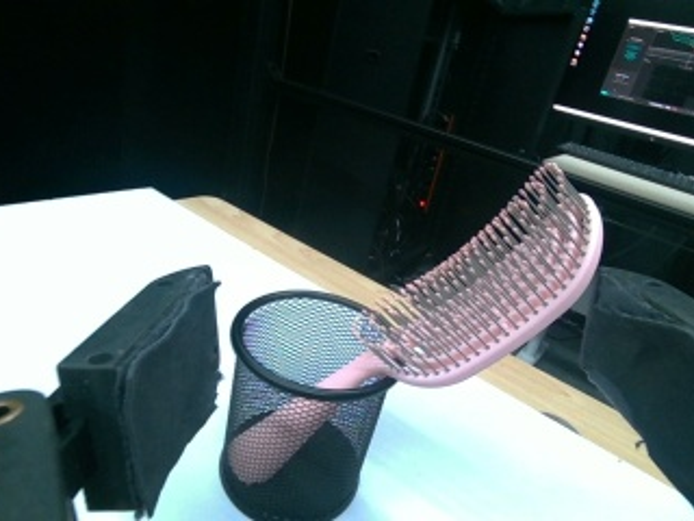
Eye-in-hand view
How far from the camera would you say the surface at x=380, y=394 is?
0.22 meters

Estimate the distance between the camera and the surface at x=352, y=109.
1.24 meters

Could you estimate how far the surface at x=517, y=144 is from the camera?
1.54 meters

Estimate depth: the surface at x=606, y=29.
1.30 meters

